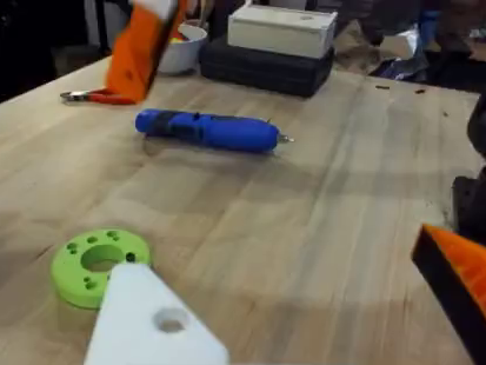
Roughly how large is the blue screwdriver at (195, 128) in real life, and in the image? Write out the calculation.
True size ≈ 22.9 cm
Edges: (135, 123), (290, 138)
Apparent size = sqrt((290 - 135)^2 + (138 - 123)^2) = 156 px
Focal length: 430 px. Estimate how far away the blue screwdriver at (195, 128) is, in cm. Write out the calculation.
Distance from the camera = focal length * true size / apparent size = 430 * 22.9 / 156 = 63.1 cm
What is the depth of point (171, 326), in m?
0.136
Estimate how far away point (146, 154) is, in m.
0.590
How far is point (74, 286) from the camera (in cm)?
36.0
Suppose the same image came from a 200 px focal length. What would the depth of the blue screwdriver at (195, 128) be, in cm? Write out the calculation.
Distance from the camera = focal length * true size / apparent size = 200 * 22.9 / 156 = 29.4 cm
